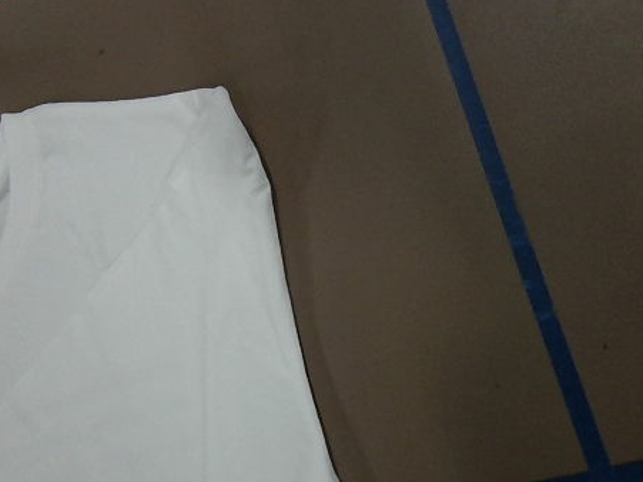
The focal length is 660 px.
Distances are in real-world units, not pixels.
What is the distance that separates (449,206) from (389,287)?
5.3 centimetres

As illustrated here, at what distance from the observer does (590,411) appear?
308mm

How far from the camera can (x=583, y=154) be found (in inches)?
12.26

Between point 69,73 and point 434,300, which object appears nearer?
point 434,300

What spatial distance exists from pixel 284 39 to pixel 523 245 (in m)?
0.18

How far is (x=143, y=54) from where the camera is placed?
42.3cm

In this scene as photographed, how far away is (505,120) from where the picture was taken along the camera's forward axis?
1.073 feet

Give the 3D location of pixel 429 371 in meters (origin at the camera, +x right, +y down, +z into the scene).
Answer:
(0.056, 0.067, 0.340)

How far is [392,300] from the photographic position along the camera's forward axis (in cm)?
34.9

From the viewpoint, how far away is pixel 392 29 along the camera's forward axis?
1.157 ft

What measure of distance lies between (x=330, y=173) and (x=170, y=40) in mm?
142

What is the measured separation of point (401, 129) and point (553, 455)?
17.9cm

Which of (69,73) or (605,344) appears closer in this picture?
(605,344)

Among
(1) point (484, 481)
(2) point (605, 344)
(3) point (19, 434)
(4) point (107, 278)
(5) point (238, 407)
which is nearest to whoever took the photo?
(2) point (605, 344)

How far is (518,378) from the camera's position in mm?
322

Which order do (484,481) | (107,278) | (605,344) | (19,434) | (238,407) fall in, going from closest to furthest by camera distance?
(605,344), (484,481), (238,407), (107,278), (19,434)

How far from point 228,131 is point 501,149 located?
145mm

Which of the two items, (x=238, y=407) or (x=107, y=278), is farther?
(x=107, y=278)

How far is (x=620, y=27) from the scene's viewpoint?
0.30 m

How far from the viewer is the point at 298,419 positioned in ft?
1.19

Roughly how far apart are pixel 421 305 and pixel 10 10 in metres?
0.36

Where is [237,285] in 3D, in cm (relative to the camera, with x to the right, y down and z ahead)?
(-4.8, 2.6, 38.1)

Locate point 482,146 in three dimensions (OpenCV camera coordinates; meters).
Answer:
(0.082, -0.048, 0.331)
